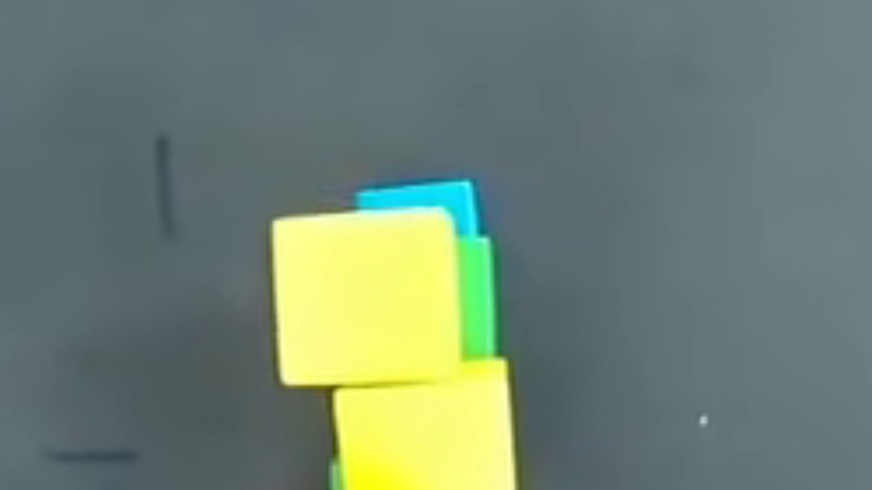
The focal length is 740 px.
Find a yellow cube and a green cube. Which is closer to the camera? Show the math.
Yellow cube: at (362, 278), depth ≈ 12.6 cm
Green cube: at (478, 260), depth ≈ 15.8 cm
Compare the depths: 12.6 < 15.8
Closer to the camera: yellow cube
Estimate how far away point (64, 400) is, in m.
0.237
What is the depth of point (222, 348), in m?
0.226
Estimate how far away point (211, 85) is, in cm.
22.5
